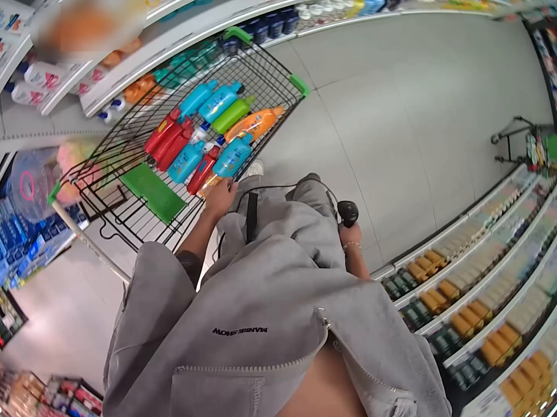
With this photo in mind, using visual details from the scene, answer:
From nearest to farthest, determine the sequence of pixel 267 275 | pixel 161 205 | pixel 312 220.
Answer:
1. pixel 267 275
2. pixel 312 220
3. pixel 161 205

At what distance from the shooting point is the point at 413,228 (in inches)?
67.49

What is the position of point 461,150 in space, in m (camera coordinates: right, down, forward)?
(1.623, -0.509, 1.593)

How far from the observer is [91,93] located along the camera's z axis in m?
0.745

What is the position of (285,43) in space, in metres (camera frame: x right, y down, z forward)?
(0.057, -1.078, 1.282)

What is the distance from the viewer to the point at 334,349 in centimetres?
22.5

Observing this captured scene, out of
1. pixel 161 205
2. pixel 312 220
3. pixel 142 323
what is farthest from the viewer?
pixel 161 205

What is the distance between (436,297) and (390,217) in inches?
27.87

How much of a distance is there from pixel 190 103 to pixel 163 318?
0.871 meters

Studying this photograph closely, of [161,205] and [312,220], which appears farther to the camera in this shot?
[161,205]

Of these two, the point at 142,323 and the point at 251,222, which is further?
the point at 251,222

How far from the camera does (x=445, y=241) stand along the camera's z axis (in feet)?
5.165

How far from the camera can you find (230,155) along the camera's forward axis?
0.898m

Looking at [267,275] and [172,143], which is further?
[172,143]

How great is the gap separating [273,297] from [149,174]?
30.65 inches

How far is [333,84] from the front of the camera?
141.5 centimetres

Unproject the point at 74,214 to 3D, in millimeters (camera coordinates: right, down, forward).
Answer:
(-1032, 30, 876)

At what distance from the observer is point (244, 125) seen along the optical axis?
0.921 metres

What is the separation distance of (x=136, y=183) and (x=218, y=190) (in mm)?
388

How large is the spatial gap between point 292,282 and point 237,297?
0.111 meters

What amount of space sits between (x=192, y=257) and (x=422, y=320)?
59.76 inches

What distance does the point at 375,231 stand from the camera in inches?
67.05

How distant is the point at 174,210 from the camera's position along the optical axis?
848 mm
